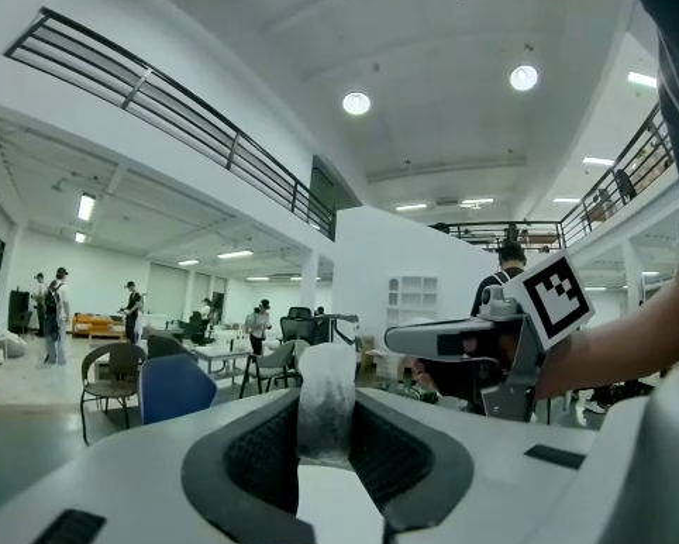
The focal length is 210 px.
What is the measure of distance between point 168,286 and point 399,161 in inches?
380.33

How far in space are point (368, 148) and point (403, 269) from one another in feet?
16.12

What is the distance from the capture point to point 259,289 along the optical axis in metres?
8.05

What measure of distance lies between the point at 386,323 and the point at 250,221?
11.707 feet

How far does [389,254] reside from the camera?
5109 millimetres

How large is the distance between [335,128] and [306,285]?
5.10m

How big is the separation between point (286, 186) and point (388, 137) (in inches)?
172.66

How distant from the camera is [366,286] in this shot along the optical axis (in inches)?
202.56

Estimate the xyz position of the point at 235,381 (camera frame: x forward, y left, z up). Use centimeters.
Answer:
(300.5, 169.9, -180.4)

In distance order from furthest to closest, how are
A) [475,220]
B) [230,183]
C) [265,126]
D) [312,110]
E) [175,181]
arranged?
[475,220]
[312,110]
[265,126]
[230,183]
[175,181]

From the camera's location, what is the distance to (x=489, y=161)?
279.49 inches

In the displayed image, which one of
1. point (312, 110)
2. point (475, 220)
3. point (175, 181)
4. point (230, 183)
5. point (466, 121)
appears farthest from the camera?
point (475, 220)

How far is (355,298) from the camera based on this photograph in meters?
5.21

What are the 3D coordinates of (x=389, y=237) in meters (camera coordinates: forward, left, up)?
(5.214, -1.241, 0.861)

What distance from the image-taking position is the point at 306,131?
492.1 centimetres

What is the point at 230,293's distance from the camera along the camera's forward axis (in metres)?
7.23

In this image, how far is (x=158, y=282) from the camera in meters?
5.75

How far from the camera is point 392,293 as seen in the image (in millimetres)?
4832

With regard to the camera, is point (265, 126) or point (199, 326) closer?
point (265, 126)

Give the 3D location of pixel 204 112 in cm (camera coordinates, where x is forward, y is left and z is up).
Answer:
(258.0, 207.6, 260.3)

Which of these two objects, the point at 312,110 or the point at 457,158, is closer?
the point at 312,110

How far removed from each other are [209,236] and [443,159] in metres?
8.42

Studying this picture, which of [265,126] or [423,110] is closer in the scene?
[265,126]
